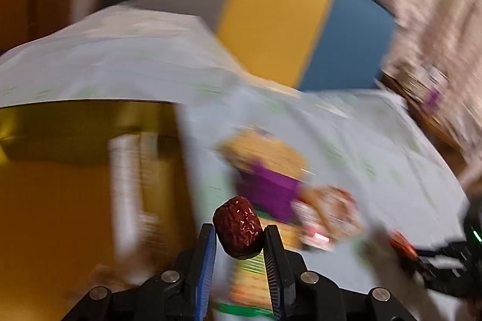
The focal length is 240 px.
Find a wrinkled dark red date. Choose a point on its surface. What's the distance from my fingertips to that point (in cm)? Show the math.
Where the fingertips would meet: at (237, 229), depth ≈ 13.1 cm
Wrinkled dark red date: at (236, 222), depth ≈ 11.8 cm
Forward = object depth − fingertip depth = 11.8 − 13.1 = -1.3 cm
Right of the fingertips ≈ 0.0 cm
Down from the fingertips ≈ -0.7 cm
Distance = √(forward² + right² + down²) = √((-1.3)² + 0.0² + (-0.7)²) = 1.5 cm
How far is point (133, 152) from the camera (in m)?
0.243
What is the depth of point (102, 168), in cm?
23.4
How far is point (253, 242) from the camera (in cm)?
11.4
